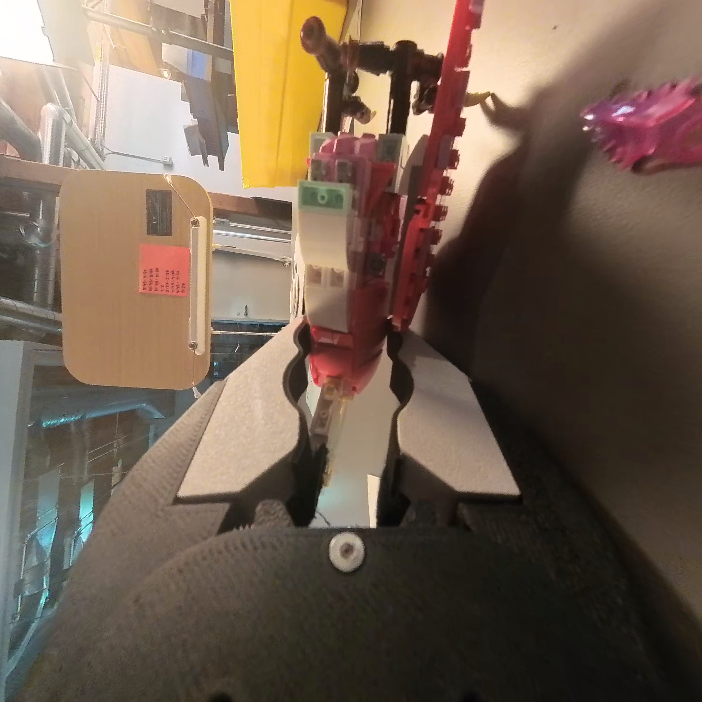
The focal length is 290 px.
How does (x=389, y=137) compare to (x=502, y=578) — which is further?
(x=389, y=137)

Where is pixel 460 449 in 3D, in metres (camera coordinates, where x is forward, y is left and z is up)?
(0.072, -0.027, -0.024)

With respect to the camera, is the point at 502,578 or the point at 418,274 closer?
the point at 502,578

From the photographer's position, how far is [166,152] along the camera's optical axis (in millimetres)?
4426

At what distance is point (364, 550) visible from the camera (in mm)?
51

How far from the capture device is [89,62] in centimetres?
68.9

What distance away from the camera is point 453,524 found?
65mm

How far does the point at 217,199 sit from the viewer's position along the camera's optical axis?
2.731m

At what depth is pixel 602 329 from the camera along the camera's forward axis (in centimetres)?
6.4

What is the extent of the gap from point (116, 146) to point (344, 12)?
5.830m

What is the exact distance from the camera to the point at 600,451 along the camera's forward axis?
2.51 inches

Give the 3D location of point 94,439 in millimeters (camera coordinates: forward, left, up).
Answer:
(4168, 3625, -1255)

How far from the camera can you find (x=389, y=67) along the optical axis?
0.298 ft

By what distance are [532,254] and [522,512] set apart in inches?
2.56

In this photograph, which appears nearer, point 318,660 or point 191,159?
point 318,660

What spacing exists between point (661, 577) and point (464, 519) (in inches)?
1.36

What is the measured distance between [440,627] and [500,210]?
103 millimetres
